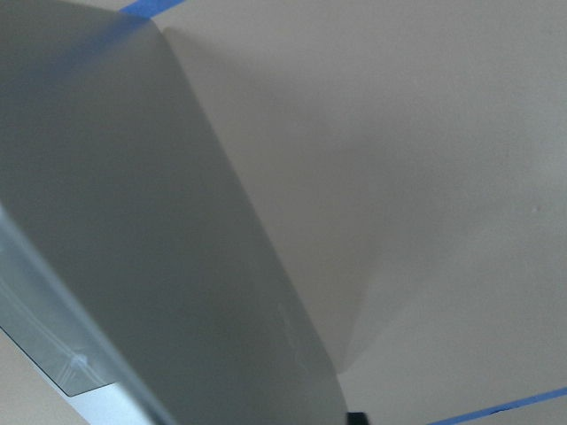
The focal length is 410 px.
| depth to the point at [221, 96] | 24.1 cm |
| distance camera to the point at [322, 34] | 22.5 cm |
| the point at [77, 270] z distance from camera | 11.6 cm |
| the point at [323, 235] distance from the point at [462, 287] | 11.5 cm |
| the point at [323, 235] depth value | 28.6 cm |
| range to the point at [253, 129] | 25.0 cm |
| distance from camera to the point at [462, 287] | 30.6 cm |
